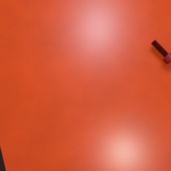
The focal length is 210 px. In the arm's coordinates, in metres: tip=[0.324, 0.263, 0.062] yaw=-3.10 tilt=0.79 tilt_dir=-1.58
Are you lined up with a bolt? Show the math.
Bolt: pixel (164, 52)
Going straight down, the gripper lands at: (90, 160)
Gap right in the image: about 0.090 m
Gap up in the image: about 0.127 m
Image right, in the arm's axes = (cos(yaw), sin(yaw)) = (cos(-3.10), sin(-3.10)) = (-0.999, -0.042)
Image up, in the arm's axes = (-sin(yaw), cos(yaw)) = (0.042, -0.999)
Move = gap right * image right + gap up * image up = 0.090 * (-0.999, -0.042) + 0.127 * (0.042, -0.999) = (-0.085, -0.131) m
New position = tip + move = (0.324, 0.263) + (-0.085, -0.131) = (0.239, 0.132) m
Distance to move = sqrt((-0.085)^2 + (-0.131)^2) = 0.156 m
Lined up (within 0.02 m)? 0.156 >= 0.02, so no
